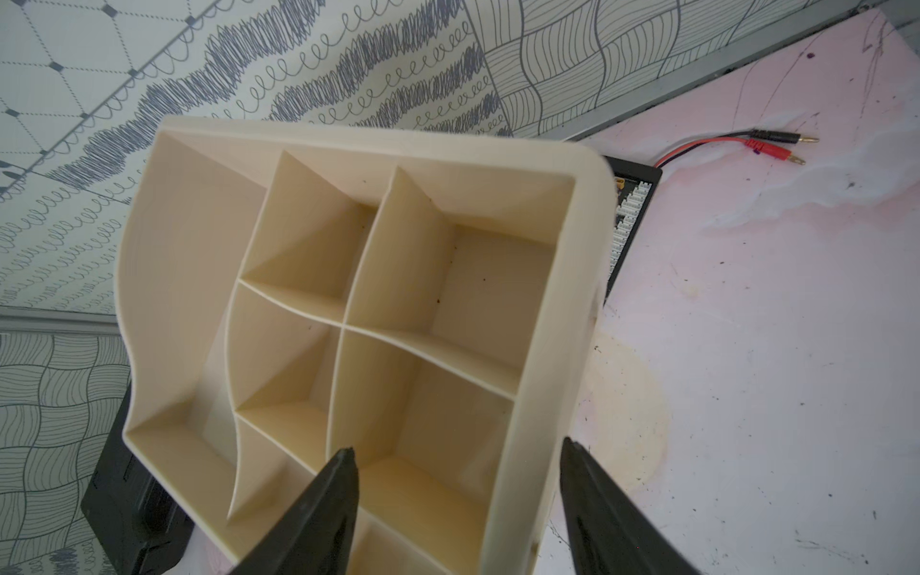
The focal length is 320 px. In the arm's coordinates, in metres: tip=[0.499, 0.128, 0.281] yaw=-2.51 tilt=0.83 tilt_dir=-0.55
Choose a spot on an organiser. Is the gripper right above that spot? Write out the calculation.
Organiser: pixel (362, 296)
Going straight down, the gripper lands at: (555, 410)
Gap right in the image ≈ -0.024 m
Gap up in the image ≈ 0.046 m
Image right, in the arm's axes = (cos(yaw), sin(yaw)) = (cos(-2.51), sin(-2.51)) = (-0.807, -0.590)
Image up, in the arm's axes = (-sin(yaw), cos(yaw)) = (0.590, -0.807)
Move = gap right × image right + gap up × image up = -0.024 × (-0.807, -0.590) + 0.046 × (0.590, -0.807) = (0.047, -0.023) m
New position = tip + move = (0.499, 0.128) + (0.047, -0.023) = (0.546, 0.105) m
Length of the move = √(0.047² + (-0.023)²) = 0.052 m
Lined up (within 0.02 m)? 0.052 ≥ 0.02, so no
